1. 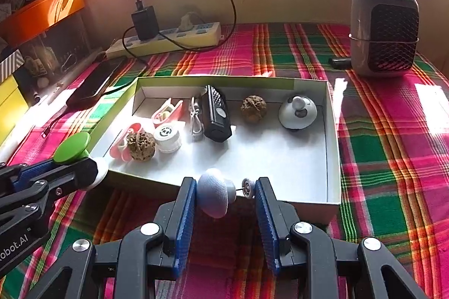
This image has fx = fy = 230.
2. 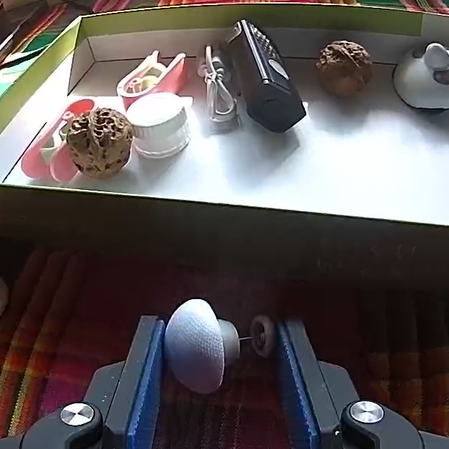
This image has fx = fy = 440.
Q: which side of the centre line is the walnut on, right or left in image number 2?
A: left
